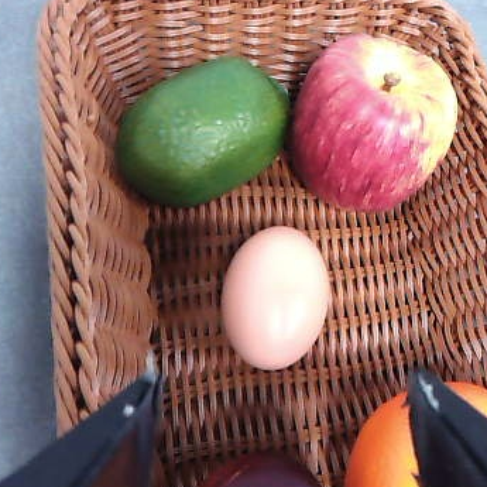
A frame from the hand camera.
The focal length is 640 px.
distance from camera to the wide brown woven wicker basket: 12 inches
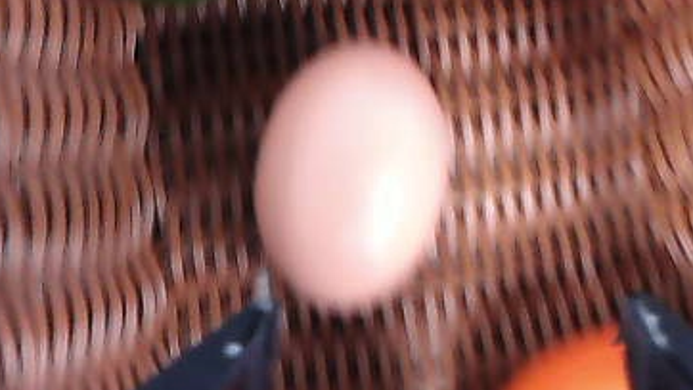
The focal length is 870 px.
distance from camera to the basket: 9 inches
